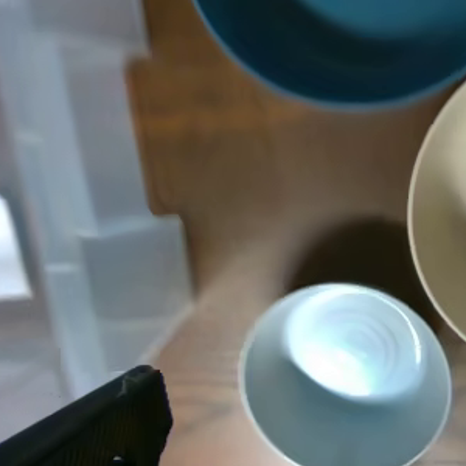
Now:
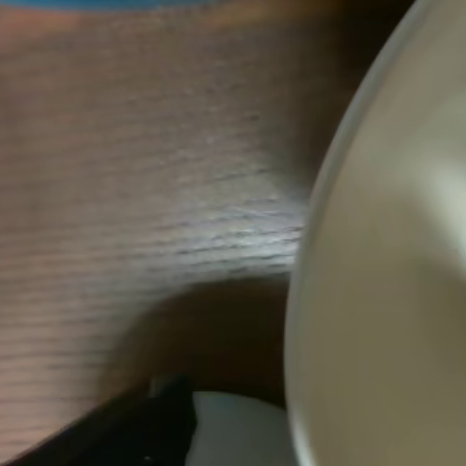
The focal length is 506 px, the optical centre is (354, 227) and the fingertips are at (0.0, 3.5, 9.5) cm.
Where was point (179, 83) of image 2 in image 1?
[360, 146]
